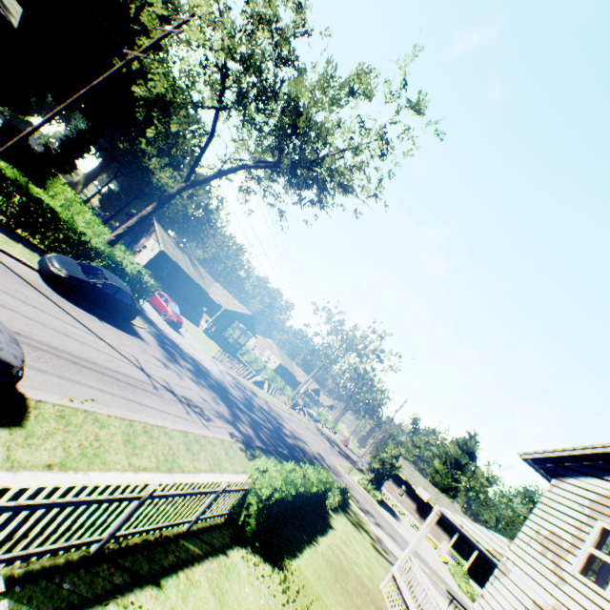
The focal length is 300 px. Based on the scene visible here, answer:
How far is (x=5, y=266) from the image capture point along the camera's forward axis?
11.0m

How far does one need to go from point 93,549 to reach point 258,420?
18752 mm

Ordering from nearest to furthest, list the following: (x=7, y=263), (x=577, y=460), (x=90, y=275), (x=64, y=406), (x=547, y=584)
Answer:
(x=64, y=406), (x=547, y=584), (x=577, y=460), (x=7, y=263), (x=90, y=275)

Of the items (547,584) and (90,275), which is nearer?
(547,584)

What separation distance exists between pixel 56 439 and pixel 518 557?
13.1 metres

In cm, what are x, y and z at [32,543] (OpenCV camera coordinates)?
(-350, 307, 393)

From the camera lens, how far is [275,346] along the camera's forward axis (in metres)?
70.4

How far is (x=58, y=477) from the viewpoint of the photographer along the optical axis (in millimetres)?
5402

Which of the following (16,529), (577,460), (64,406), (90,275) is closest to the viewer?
(16,529)

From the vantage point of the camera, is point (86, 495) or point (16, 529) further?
point (86, 495)

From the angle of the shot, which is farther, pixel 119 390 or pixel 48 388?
pixel 119 390

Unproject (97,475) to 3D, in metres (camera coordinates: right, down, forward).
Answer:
(-4.18, 3.43, 6.16)

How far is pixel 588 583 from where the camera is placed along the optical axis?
7500mm

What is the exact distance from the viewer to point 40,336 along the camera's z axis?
895cm

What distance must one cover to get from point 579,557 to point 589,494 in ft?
6.14

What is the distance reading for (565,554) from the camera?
8.42 m

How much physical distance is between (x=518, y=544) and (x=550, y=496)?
6.24ft

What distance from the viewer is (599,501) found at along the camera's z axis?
28.5 feet

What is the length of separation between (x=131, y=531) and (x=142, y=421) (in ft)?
14.2

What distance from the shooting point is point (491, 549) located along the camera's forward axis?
10.5 metres

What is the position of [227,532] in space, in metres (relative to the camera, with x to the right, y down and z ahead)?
(-2.08, 6.10, 8.18)

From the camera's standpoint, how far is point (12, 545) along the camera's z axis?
371 cm

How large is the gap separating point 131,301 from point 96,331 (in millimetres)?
3482
